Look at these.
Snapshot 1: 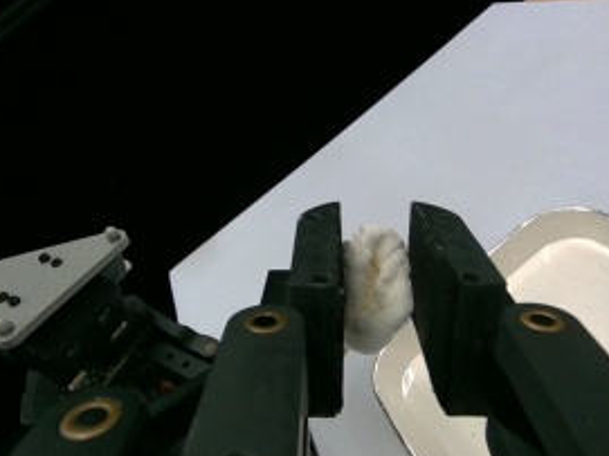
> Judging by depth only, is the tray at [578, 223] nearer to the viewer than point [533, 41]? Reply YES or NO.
YES
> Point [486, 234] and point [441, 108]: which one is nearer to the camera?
point [486, 234]
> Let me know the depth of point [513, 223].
~0.299 m
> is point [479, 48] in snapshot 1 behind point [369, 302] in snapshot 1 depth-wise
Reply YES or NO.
YES
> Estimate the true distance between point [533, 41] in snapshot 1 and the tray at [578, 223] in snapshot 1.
~0.272 m
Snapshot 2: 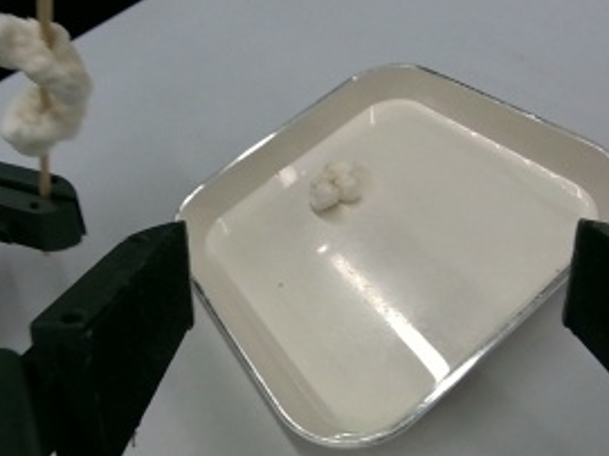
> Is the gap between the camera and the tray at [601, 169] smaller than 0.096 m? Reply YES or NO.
NO
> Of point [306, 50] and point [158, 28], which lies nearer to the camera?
point [306, 50]
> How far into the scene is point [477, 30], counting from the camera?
~0.277 m
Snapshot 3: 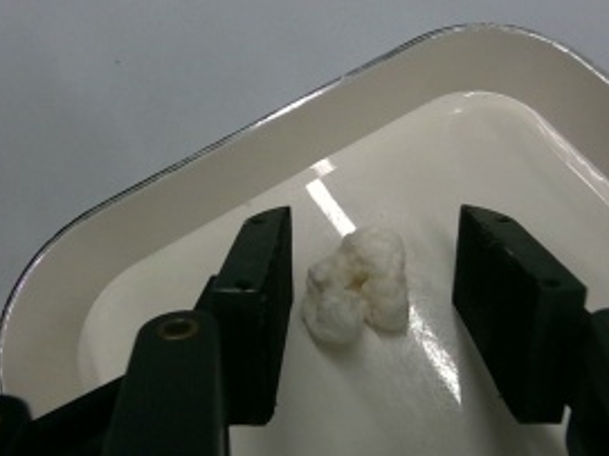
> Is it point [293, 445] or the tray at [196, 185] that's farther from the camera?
the tray at [196, 185]
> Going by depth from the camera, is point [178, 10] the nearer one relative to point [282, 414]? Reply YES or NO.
NO
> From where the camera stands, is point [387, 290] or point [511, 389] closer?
point [511, 389]
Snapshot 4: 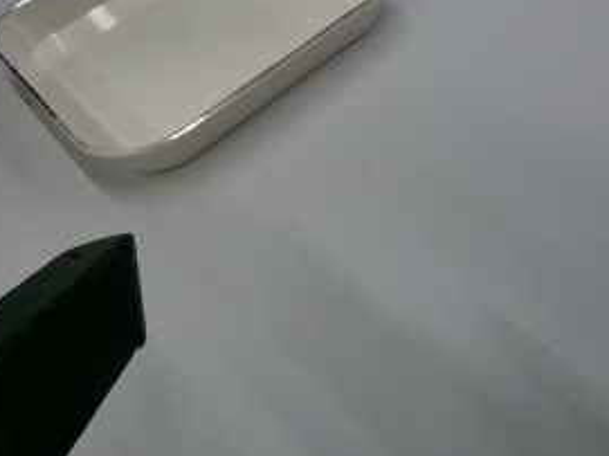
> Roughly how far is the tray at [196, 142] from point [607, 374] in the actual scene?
~0.143 m
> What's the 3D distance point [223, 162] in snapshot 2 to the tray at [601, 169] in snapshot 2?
~0.188 m
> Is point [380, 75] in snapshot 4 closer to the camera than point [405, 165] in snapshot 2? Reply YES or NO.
YES
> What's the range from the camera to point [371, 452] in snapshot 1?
~0.251 m
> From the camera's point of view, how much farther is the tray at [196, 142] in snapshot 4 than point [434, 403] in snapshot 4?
~0.056 m
